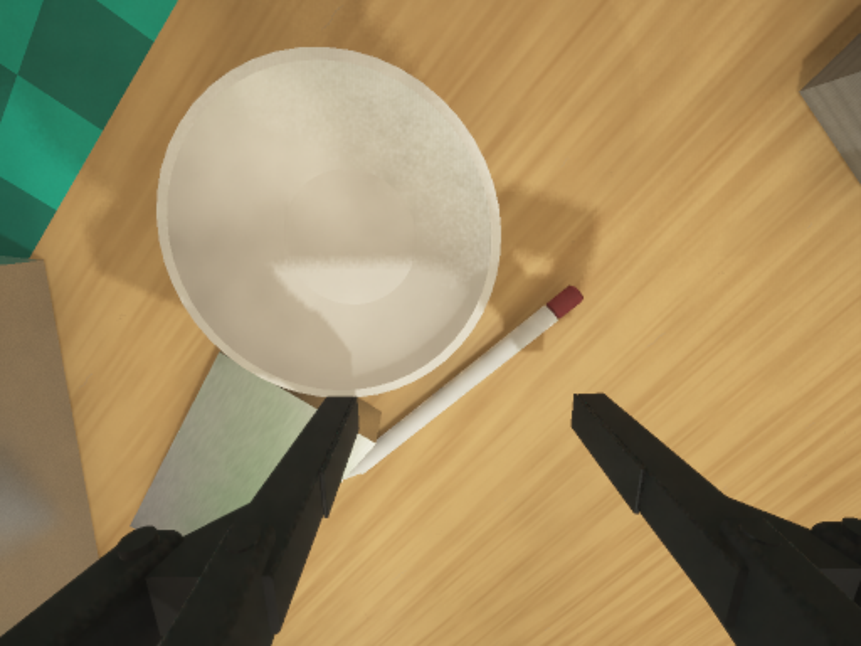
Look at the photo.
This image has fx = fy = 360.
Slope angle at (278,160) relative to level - 40 degrees
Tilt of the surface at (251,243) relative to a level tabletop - 40 degrees
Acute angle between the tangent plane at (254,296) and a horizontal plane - 46 degrees
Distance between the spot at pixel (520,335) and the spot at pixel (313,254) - 8 cm
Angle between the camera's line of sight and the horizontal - 73 degrees
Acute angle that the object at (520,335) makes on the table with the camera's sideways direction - 41 degrees
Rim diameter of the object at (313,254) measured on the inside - 9 cm
